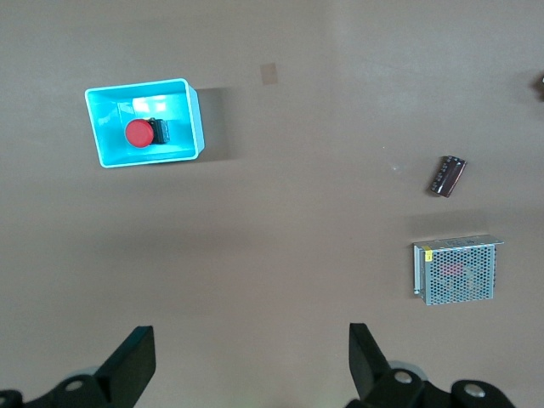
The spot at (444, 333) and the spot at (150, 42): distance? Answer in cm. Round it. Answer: I get 70 cm.
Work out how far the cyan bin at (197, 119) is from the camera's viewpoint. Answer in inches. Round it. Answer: Roughly 19 in from the viewpoint.
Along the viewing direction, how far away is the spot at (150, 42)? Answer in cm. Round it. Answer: Maybe 49 cm.
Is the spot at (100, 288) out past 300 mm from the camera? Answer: yes
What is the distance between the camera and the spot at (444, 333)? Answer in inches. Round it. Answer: Somewhere near 24 in.
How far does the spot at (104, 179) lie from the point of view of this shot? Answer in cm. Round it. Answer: Estimated at 55 cm.
